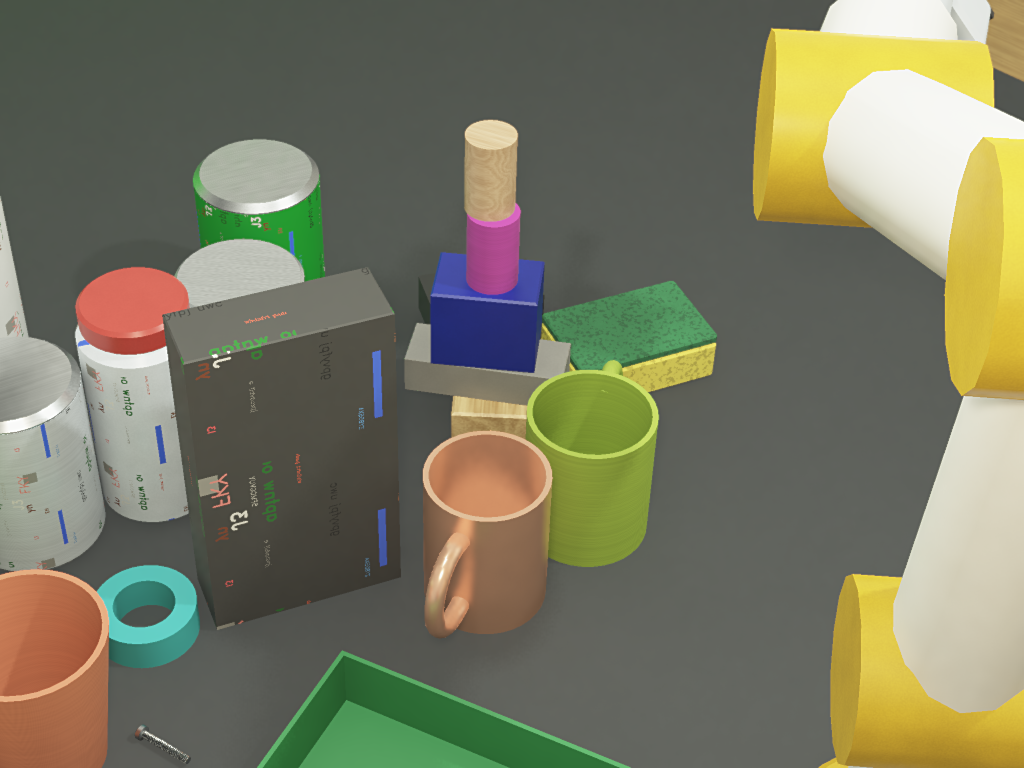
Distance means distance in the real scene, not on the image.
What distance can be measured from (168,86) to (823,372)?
1.779 ft

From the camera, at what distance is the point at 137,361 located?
906 millimetres

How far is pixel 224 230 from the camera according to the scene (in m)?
1.039

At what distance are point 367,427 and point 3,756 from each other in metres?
0.229

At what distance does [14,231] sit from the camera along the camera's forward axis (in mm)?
1183

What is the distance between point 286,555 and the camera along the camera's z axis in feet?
3.000

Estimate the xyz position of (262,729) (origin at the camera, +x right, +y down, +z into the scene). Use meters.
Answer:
(-0.124, 0.171, 0.884)

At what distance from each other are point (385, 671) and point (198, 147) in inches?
20.72

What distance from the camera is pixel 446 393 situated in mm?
1035

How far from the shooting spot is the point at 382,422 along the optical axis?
0.881 meters

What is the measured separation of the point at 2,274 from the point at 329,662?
0.275m

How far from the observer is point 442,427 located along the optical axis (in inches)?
41.38

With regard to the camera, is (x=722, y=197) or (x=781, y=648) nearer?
(x=781, y=648)

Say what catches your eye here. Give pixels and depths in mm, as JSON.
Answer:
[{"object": "bolt", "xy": [146, 735], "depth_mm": 873}, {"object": "jar", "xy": [132, 390], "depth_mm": 915}]

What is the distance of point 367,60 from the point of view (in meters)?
1.354

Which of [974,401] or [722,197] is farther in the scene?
[722,197]

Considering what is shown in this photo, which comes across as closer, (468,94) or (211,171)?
(211,171)

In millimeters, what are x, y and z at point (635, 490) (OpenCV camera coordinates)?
(65, 56, 945)
